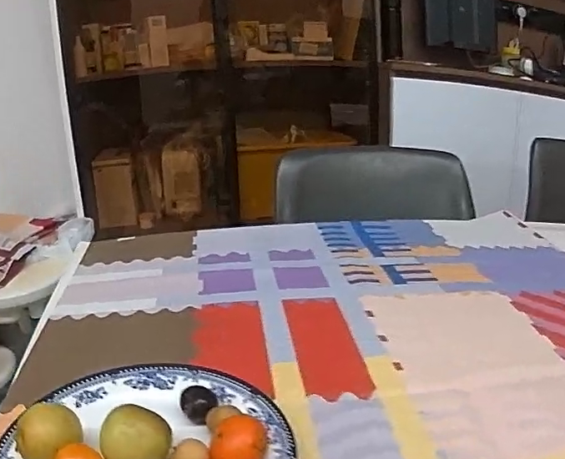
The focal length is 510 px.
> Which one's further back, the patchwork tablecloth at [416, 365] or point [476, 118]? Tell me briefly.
Point [476, 118], I'd say.
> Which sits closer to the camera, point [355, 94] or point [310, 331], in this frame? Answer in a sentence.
Point [310, 331] is the nearer one.
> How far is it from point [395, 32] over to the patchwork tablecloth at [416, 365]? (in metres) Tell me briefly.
Approximately 1.30 m.
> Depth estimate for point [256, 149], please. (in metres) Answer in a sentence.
It's 1.40 m away.
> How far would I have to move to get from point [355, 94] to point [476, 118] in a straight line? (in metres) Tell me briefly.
roughly 0.37 m
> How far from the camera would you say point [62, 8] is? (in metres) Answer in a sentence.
It's 1.19 m away.
